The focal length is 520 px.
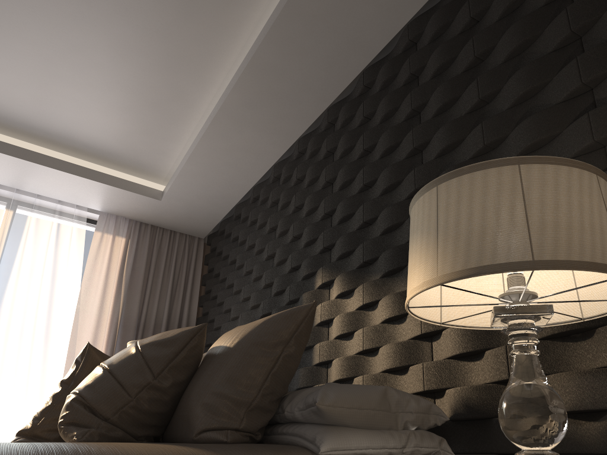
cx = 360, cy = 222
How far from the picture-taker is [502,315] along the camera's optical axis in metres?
1.01

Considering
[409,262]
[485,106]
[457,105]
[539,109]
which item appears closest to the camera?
[409,262]

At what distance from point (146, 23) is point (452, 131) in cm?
181

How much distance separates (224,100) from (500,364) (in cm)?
226

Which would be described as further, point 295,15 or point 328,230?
point 328,230

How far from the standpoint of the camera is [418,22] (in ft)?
8.03

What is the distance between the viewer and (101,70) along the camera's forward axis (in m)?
3.11

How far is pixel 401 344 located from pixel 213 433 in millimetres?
763

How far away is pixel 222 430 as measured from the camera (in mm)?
1628

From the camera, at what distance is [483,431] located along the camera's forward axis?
1.61 meters

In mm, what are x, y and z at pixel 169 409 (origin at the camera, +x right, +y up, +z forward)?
(-661, -648, 1801)

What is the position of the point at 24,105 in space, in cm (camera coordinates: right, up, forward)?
(-222, 77, 343)

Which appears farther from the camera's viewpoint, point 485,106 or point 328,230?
point 328,230

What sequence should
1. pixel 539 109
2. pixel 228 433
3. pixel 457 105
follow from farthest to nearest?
pixel 457 105 → pixel 539 109 → pixel 228 433

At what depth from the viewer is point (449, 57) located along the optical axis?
7.08ft

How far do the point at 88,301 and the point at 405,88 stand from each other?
3.25 m

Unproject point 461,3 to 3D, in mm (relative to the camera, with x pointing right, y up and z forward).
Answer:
(428, 930, 2213)

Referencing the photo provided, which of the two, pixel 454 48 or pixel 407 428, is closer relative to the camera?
pixel 407 428

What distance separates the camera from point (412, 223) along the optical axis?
111 centimetres

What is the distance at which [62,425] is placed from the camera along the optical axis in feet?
5.35

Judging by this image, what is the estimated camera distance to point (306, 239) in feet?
9.77

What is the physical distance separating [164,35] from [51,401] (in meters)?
1.91

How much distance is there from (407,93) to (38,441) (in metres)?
2.09
